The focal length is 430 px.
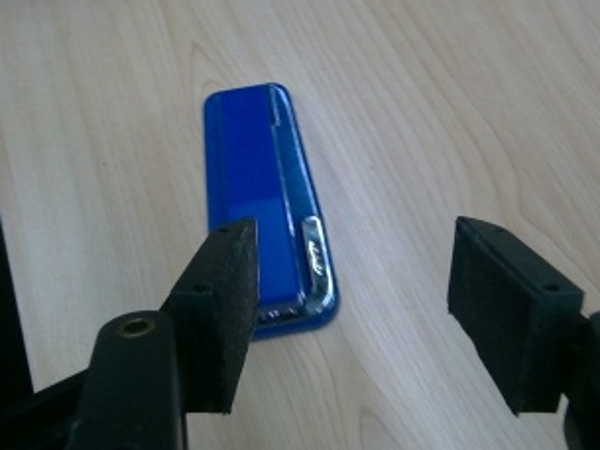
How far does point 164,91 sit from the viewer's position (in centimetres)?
25.2

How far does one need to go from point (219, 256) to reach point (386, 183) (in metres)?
0.156

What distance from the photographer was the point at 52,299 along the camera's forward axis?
0.213m

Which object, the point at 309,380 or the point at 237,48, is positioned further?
the point at 237,48

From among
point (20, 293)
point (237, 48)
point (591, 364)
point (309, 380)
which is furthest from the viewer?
point (237, 48)

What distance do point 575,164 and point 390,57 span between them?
120mm

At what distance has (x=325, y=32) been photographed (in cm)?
26.1

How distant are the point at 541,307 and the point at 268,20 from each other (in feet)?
0.822

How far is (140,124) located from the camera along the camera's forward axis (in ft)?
0.802

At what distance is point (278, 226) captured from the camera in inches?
7.95

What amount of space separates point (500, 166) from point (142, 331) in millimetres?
211

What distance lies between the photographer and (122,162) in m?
0.237

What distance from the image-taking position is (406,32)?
258mm

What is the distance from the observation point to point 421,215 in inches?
8.59

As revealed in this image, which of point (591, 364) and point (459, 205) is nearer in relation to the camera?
point (591, 364)

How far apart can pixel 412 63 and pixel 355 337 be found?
0.162 m

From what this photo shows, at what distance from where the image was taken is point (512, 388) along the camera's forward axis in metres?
0.074

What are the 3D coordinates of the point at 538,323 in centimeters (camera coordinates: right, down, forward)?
(3.9, 1.6, 6.8)

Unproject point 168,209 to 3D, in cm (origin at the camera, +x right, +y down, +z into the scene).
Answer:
(-6.8, -0.8, 22.6)

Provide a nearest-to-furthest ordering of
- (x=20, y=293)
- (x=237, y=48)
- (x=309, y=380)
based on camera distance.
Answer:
(x=309, y=380), (x=20, y=293), (x=237, y=48)

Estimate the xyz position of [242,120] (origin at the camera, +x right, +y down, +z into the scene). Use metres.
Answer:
(-0.030, -0.055, 0.225)

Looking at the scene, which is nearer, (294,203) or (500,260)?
(500,260)

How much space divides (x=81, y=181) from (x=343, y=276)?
0.488ft
